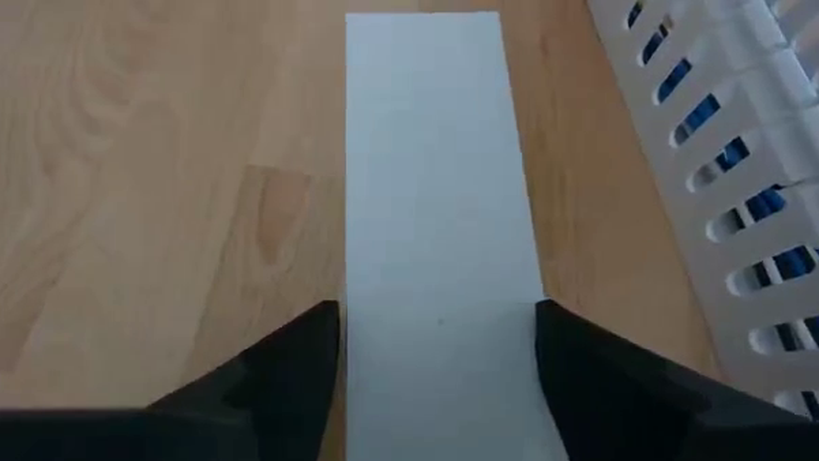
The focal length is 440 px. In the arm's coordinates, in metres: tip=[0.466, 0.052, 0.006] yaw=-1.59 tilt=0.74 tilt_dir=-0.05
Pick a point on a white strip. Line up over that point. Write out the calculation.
White strip: pixel (450, 428)
Going straight down, the gripper lands at: (438, 322)
Gap right in the picture ≈ 0.000 m
Gap up in the picture ≈ -0.025 m
Picture right, in the arm's axes = (cos(yaw), sin(yaw)) = (cos(-1.59), sin(-1.59)) = (-0.019, -1.000)
Picture up, in the arm's axes = (-sin(yaw), cos(yaw)) = (1.000, -0.019)
Move = gap right × picture right + gap up × picture up = 0.000 × (-0.019, -1.000) + (-0.025) × (1.000, -0.019) = (-0.025, 0.000) m
New position = tip + move = (0.466, 0.052) + (-0.025, 0.000) = (0.441, 0.052) m
Length of the move = √((-0.025)² + 0.000²) = 0.025 m
Lined up already (within 0.02 m)? 0.025 ≥ 0.02, so no
